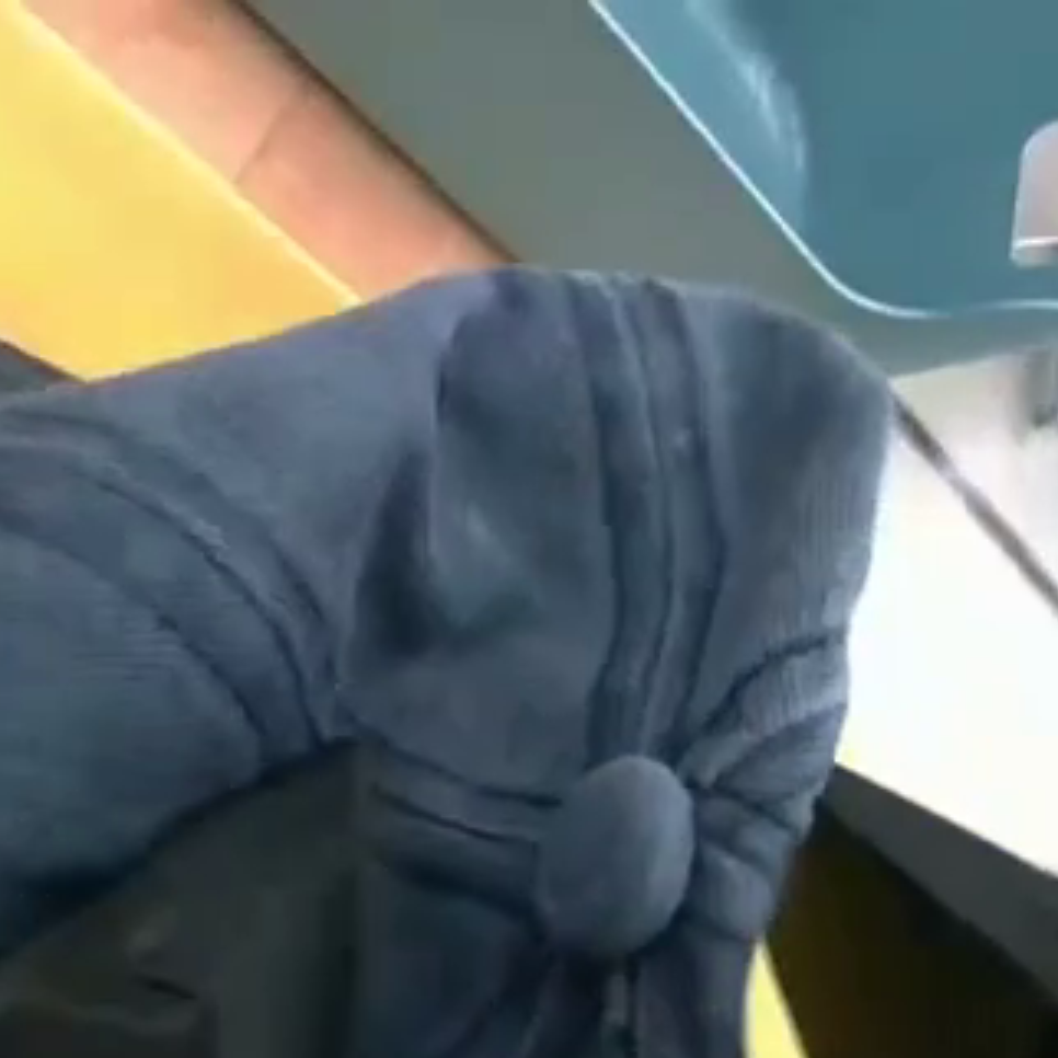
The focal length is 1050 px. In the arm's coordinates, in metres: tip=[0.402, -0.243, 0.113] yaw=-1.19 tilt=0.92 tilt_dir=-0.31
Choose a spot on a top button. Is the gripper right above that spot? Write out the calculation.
Top button: pixel (612, 836)
Going straight down, the gripper lands at: (548, 770)
Gap right in the picture ≈ -0.013 m (as if seen from straight overhead; perspective puts the point's pixel right of the landing spot)
Gap up in the picture ≈ -0.009 m
Picture right, in the arm's axes = (cos(yaw), sin(yaw)) = (cos(-1.19), sin(-1.19)) = (0.372, -0.928)
Picture up, in the arm's axes = (-sin(yaw), cos(yaw)) = (0.928, 0.372)
Move = gap right · picture right + gap up · picture up = -0.013 · (0.372, -0.928) + (-0.009) · (0.928, 0.372) = (-0.013, 0.009) m
Target = tip + move = (0.402, -0.243) + (-0.013, 0.009) = (0.389, -0.234) m
Length of the move = √((-0.013)² + 0.009²) = 0.016 m
Lined up (within 0.02 m)? 0.016 < 0.02, so yes
